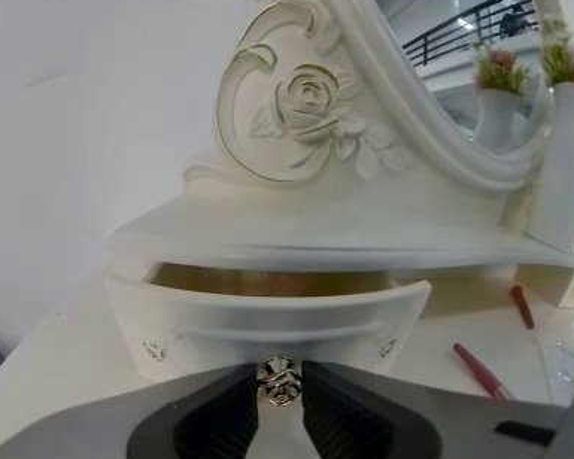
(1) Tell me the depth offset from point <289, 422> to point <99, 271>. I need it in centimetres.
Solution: I'd say 12.4 cm.
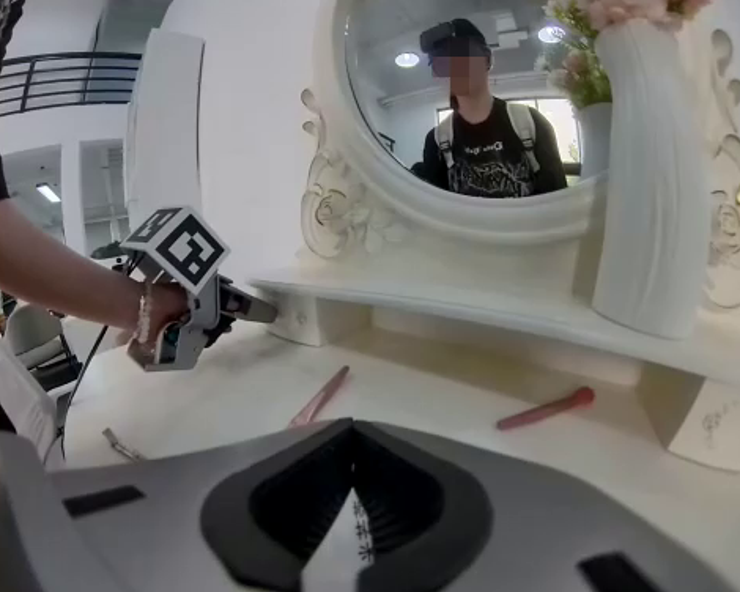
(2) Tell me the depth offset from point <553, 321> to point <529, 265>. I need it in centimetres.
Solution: I'd say 8.8 cm.
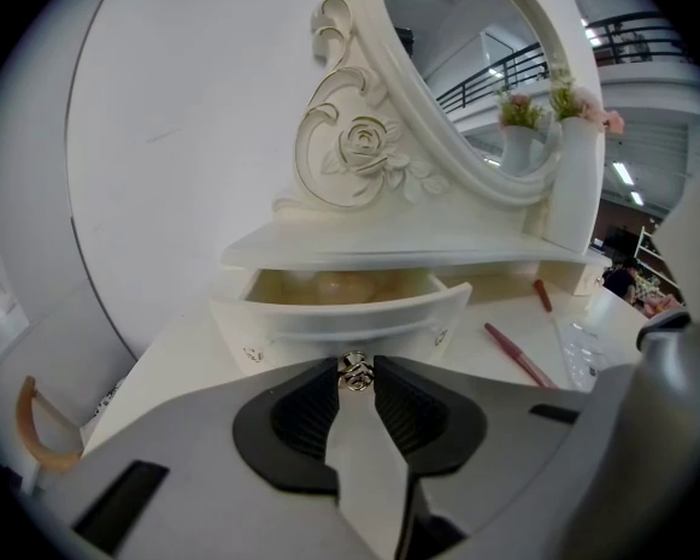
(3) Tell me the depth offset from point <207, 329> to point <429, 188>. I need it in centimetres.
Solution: I'd say 5.4 cm.
